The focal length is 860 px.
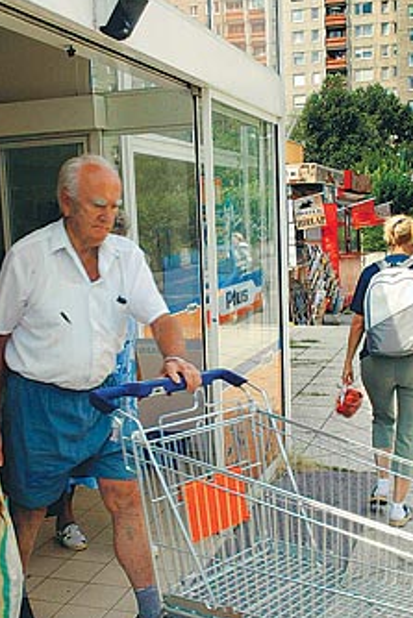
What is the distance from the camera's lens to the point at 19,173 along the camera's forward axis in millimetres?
6461

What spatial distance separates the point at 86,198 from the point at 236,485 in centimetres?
119

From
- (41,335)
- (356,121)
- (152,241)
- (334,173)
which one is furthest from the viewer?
(356,121)

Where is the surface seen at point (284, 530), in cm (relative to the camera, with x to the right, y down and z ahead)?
(27, 77, 294)

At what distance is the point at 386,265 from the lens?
15.9 feet

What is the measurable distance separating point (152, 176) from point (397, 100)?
5595cm

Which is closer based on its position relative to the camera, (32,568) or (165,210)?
(32,568)

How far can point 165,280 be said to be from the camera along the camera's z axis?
6272mm

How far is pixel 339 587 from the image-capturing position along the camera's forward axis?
2656 millimetres

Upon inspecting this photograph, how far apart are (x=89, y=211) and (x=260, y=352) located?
284 centimetres

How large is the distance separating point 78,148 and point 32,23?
113 inches

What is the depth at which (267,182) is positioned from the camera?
6159 mm

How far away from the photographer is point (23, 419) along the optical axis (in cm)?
326

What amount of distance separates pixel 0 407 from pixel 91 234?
77 cm

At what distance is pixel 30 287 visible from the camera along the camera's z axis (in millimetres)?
3138

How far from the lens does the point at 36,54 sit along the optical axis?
6.01 metres

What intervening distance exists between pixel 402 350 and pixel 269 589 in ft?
7.54

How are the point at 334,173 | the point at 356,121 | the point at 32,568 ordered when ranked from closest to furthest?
the point at 32,568, the point at 334,173, the point at 356,121

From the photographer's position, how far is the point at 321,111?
2258 inches

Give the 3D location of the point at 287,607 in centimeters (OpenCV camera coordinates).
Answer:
(25, 90, 252)

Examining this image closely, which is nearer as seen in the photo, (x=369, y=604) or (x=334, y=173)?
(x=369, y=604)

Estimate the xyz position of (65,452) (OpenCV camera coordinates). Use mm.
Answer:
(-543, 554, 3279)

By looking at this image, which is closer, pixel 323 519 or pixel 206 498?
pixel 206 498
